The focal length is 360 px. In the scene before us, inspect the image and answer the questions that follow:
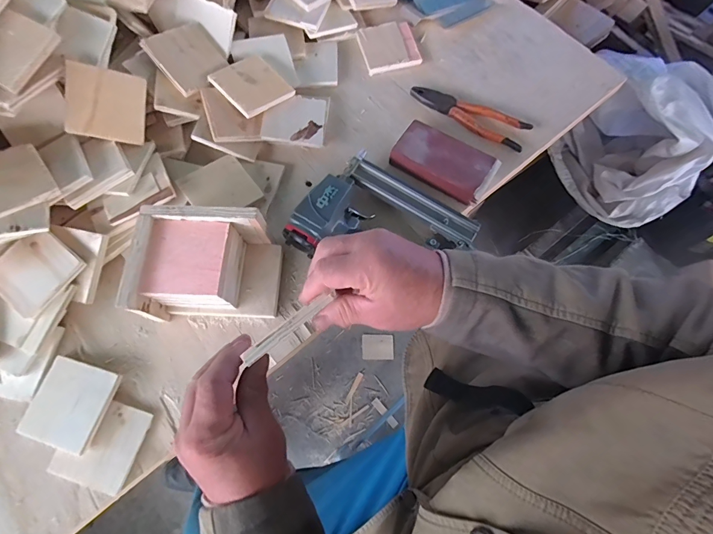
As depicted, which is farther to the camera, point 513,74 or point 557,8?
point 557,8

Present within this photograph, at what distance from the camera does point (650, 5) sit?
1097mm

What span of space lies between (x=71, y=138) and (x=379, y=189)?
44.4 cm

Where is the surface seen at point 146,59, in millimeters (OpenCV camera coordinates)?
(-311, -308, 536)

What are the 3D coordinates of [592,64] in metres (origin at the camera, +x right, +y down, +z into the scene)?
(0.402, -0.345, 0.617)

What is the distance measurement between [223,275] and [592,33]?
4.112 feet

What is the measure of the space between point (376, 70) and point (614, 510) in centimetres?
64.6

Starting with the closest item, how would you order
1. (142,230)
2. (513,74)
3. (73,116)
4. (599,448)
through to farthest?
(599,448) → (142,230) → (73,116) → (513,74)

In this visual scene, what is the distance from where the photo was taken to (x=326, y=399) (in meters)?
1.050

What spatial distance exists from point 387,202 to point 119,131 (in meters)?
0.400

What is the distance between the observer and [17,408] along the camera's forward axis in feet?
1.500

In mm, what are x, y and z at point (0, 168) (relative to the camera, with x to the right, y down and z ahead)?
(-464, -128, 472)

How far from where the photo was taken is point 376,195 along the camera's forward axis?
0.522 meters

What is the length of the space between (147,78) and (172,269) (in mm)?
324

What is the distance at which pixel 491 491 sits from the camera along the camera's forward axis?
24.9cm

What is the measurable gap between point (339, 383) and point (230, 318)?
64.7cm

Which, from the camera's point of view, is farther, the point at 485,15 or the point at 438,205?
the point at 485,15

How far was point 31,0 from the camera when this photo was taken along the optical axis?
483mm

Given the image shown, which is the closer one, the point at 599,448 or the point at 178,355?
the point at 599,448

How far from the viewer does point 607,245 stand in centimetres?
105.2

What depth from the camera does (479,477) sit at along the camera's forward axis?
25.7cm

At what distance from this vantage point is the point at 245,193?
1.746 ft

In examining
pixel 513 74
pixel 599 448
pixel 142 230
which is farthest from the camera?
pixel 513 74
